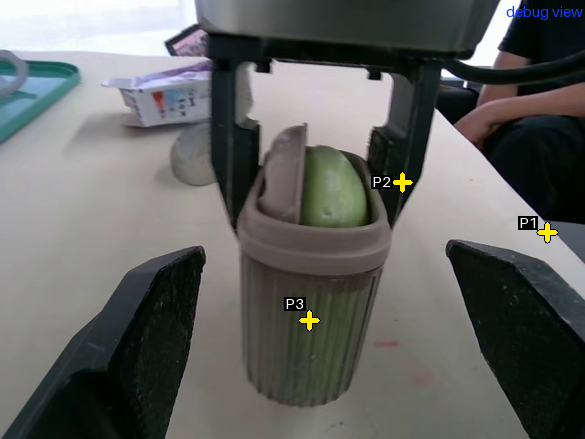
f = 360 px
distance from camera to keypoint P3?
It's about 9.9 centimetres away.
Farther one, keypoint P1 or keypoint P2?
The farther one is keypoint P1.
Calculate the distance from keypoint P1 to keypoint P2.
roughly 16.1 centimetres
